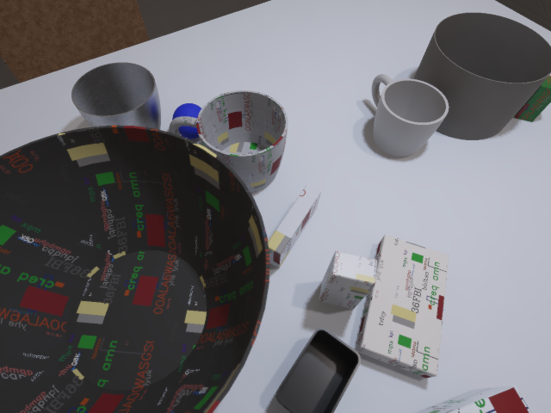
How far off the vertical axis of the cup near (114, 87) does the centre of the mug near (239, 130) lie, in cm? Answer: approximately 15 cm
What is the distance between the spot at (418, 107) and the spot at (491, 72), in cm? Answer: approximately 15 cm
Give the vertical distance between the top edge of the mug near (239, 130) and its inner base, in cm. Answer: approximately 7 cm
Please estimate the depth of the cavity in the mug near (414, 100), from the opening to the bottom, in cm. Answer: approximately 6 cm
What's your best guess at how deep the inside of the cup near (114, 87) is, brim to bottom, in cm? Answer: approximately 7 cm
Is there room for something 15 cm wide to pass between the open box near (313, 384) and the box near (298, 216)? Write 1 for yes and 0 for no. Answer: 0
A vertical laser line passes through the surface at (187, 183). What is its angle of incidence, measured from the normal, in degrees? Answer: approximately 69°
